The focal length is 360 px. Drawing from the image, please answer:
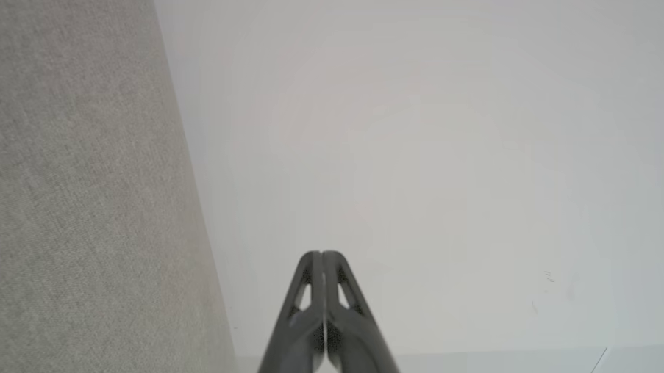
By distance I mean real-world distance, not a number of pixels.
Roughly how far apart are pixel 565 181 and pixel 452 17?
0.310 metres

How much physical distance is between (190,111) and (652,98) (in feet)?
2.200

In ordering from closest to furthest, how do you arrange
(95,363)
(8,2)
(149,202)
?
(8,2), (95,363), (149,202)

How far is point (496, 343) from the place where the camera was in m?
0.741

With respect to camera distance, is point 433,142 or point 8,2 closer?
point 8,2

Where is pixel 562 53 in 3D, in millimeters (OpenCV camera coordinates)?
(305, -177, 487)

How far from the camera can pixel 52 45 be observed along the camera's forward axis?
0.192m

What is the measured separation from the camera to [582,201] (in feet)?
1.906

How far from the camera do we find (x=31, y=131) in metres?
0.174

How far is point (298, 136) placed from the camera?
57.1cm

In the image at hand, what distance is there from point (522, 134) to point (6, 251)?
0.588 meters

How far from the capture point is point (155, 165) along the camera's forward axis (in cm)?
30.4

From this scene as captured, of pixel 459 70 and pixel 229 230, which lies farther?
pixel 229 230

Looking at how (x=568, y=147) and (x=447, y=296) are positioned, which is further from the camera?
(x=447, y=296)

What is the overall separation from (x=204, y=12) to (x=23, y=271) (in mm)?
444

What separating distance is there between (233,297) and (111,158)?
570mm

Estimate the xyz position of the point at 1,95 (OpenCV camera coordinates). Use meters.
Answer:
(-0.150, -0.042, 0.158)

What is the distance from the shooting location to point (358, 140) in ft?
1.864

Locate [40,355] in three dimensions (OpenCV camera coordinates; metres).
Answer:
(-0.146, 0.085, 0.169)

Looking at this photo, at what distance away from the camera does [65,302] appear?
7.40 inches

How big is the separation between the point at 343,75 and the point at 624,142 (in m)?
0.425

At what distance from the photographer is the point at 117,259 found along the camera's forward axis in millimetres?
237

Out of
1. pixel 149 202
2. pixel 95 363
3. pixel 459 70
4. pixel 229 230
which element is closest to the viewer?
pixel 95 363
